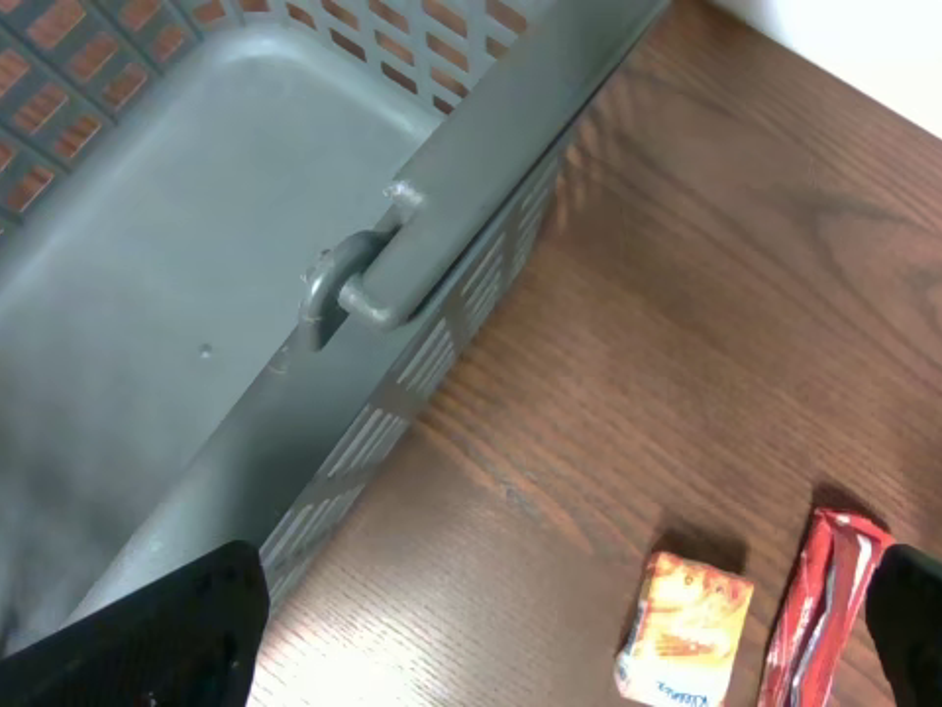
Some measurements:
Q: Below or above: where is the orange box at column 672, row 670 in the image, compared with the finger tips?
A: Below.
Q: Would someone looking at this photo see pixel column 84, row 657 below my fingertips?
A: Yes.
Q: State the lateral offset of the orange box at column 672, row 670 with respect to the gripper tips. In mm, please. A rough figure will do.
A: Right by 55 millimetres.
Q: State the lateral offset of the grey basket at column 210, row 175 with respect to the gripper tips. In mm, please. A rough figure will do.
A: Left by 214 millimetres.
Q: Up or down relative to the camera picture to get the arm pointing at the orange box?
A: Down.
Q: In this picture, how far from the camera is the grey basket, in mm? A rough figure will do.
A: 383 millimetres.
